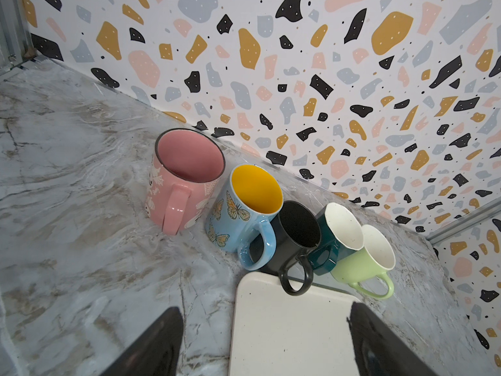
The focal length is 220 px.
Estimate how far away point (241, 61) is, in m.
0.42
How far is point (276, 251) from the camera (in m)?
0.33
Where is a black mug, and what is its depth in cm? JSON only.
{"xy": [293, 224], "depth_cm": 37.6}
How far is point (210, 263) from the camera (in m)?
0.33
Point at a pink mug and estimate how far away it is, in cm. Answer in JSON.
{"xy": [188, 167], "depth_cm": 32.3}
